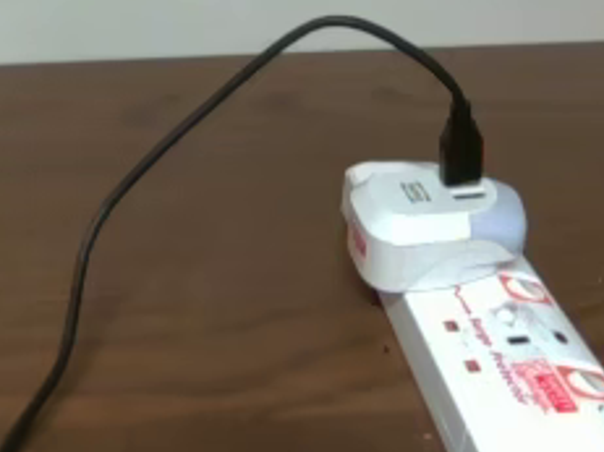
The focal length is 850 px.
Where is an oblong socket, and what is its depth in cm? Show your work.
Pixel: (503, 382)
Edge pixels: (442, 436), (602, 366)
Size in pixels = sqrt((602 - 442)^2 + (436 - 366)^2) = 175 px
Actual size: about 6.6 cm
Depth = focal length * actual size / size in pixels = 850 * 6.6 / 175 = 32.1 cm
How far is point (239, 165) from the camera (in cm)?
48.1
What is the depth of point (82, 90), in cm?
57.3
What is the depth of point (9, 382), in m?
0.340
